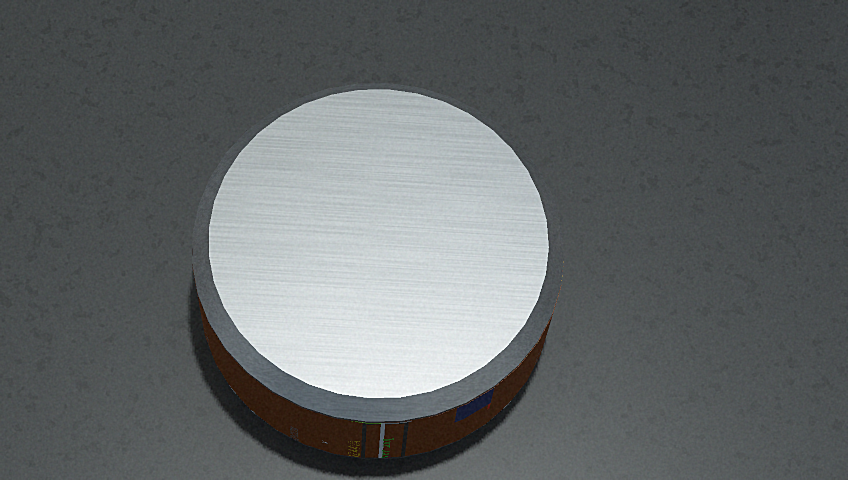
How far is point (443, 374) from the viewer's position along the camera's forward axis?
38.0 cm

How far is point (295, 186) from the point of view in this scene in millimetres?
397

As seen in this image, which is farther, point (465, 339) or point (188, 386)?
point (188, 386)

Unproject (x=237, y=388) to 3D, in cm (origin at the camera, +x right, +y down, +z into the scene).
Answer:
(-4.3, 3.4, 40.2)

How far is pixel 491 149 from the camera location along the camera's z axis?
1.325ft

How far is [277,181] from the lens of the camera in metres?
0.398

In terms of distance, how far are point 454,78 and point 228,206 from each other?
8.5cm

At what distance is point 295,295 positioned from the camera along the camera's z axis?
0.386 m

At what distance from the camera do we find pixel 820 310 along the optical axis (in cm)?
42.9

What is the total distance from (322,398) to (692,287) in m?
0.105

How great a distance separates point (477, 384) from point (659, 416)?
0.057m

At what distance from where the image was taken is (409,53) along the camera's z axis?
454 mm

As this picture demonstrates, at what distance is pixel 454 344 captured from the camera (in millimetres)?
383

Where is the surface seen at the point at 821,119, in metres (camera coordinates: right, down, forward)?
(0.103, -0.031, 0.452)

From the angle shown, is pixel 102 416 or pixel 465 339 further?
pixel 102 416

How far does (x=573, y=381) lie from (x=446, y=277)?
4.9cm

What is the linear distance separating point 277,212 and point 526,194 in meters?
0.057

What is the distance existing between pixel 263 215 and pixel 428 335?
0.047m

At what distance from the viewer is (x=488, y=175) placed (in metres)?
0.401

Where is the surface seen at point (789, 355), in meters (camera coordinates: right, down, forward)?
(0.089, 0.028, 0.423)
